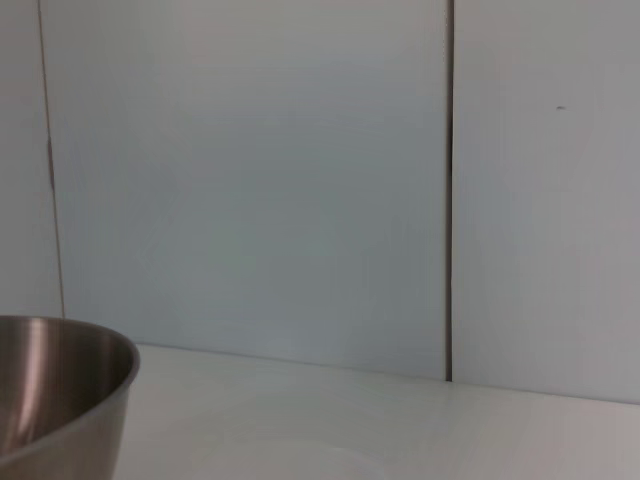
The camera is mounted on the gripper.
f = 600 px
Looking through the camera, the point at 46,41 is about 58.3 cm away.
Measured point to point, the point at 326,264 and the point at 258,220 are 7.2 cm apart.
The point at 619,85 and the point at 18,423 differ in depth, and the closer of them is the point at 18,423.
Out of the point at 584,328 and the point at 326,264, closest to the camera is the point at 584,328.
Of the point at 493,253 and the point at 258,220, the one sitting further away is the point at 258,220.
